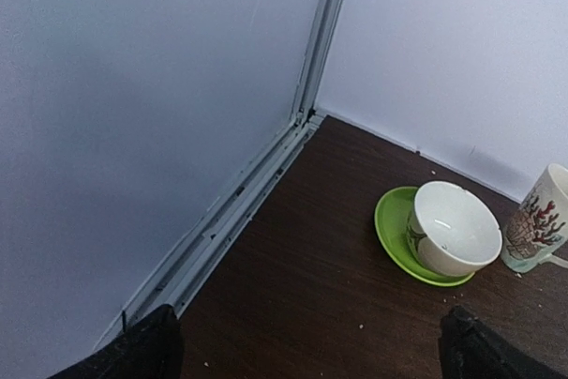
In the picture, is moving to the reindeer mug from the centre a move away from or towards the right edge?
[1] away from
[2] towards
2

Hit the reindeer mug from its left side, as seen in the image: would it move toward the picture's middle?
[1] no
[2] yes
1

